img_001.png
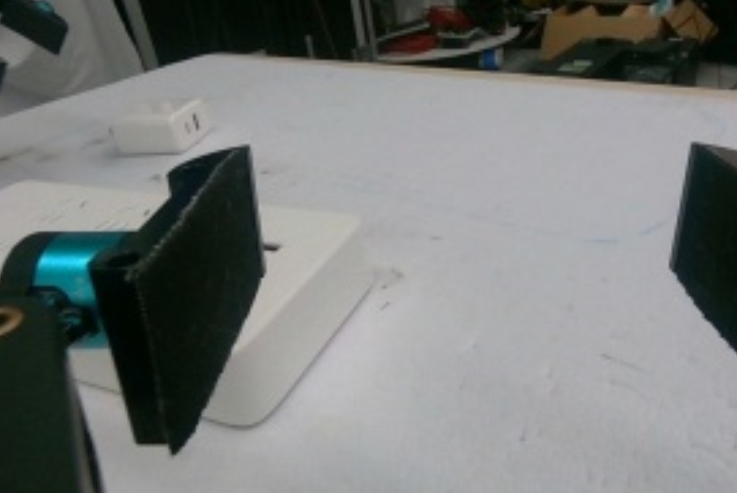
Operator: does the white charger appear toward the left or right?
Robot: left
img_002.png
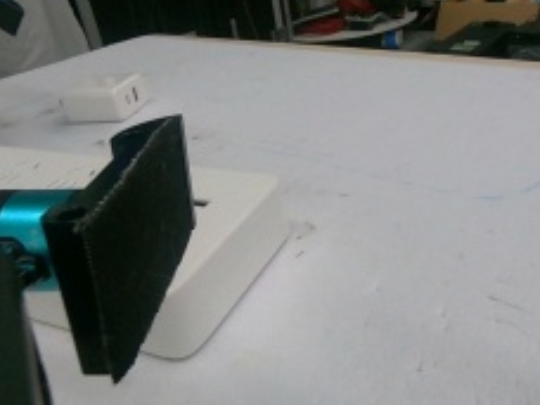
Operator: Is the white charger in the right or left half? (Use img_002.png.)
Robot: left
